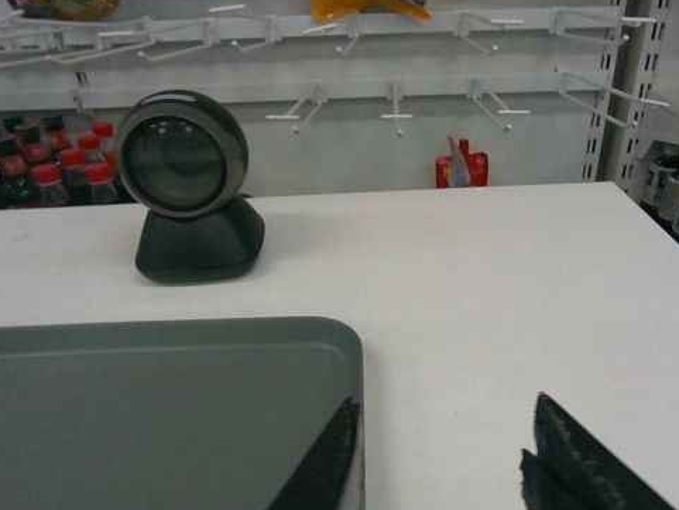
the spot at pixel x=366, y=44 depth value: 97.4 cm.
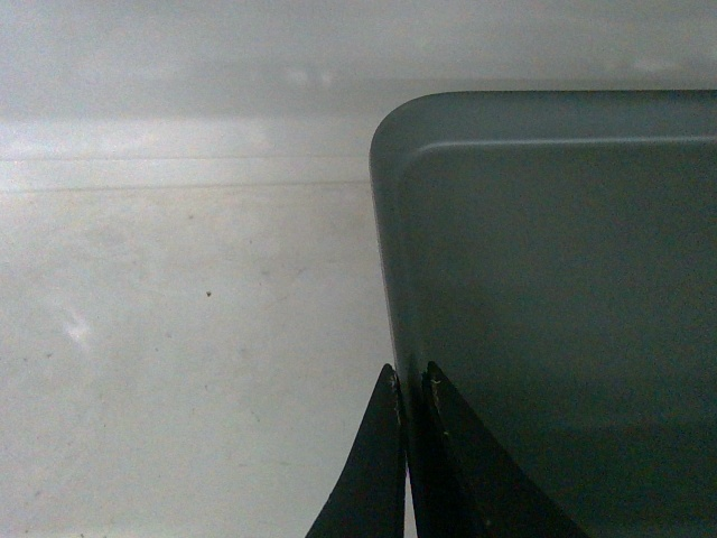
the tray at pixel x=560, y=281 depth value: 12.5 cm.
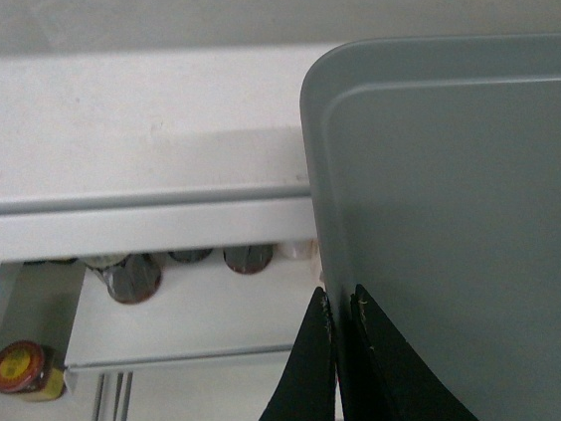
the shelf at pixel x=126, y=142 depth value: 24.0 cm.
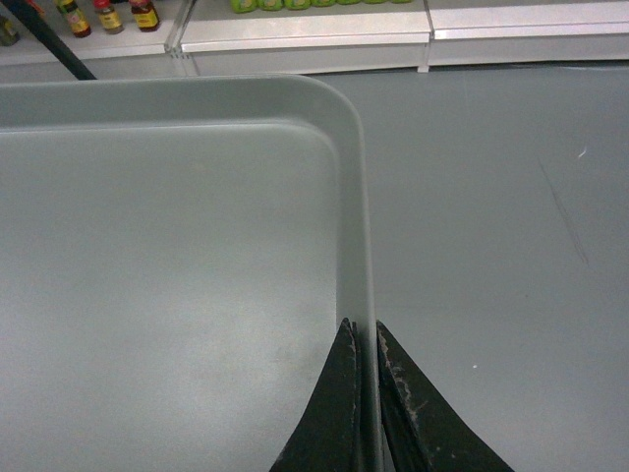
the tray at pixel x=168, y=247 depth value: 12.5 cm.
